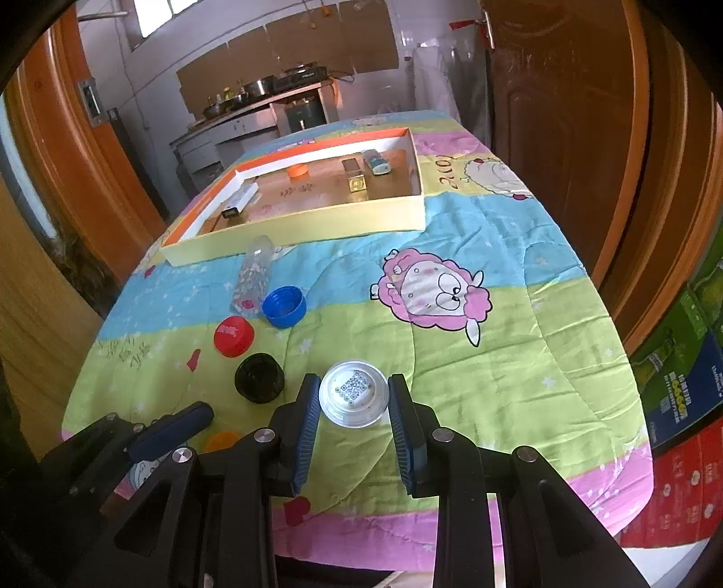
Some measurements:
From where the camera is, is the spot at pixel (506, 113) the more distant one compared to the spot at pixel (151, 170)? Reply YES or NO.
NO

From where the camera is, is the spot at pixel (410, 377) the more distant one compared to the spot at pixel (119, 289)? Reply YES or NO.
NO

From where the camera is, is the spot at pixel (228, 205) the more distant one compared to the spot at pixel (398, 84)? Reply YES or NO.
NO

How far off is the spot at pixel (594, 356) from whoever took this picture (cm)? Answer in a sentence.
That's 12.0cm.

